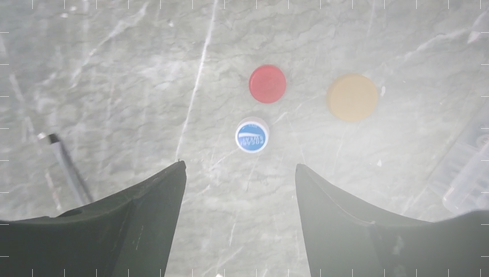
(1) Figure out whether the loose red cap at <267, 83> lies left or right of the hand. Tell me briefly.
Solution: The loose red cap at <267, 83>? right.
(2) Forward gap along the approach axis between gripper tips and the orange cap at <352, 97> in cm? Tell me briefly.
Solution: Around 7.6 centimeters to go.
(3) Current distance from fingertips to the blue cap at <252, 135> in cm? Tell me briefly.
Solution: Approximately 7.2 centimeters.
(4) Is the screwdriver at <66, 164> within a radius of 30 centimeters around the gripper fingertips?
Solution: Yep.
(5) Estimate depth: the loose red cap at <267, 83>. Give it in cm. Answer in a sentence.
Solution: The depth is 20.7 centimeters.
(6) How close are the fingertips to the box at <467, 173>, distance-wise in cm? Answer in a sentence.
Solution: It's 18.4 centimeters.
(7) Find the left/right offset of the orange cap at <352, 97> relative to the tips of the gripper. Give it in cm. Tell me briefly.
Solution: 9.0 centimeters to the right, approximately.
